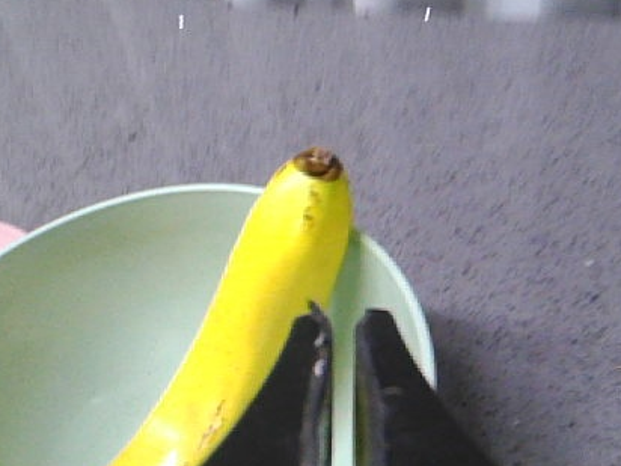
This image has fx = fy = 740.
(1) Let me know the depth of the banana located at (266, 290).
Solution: ~27.6 centimeters.
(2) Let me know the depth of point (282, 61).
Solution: ~57.5 centimeters.
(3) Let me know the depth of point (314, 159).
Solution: ~26.3 centimeters.
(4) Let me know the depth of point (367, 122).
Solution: ~49.9 centimeters.
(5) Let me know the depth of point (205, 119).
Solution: ~53.1 centimeters.
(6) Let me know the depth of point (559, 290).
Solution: ~37.3 centimeters.
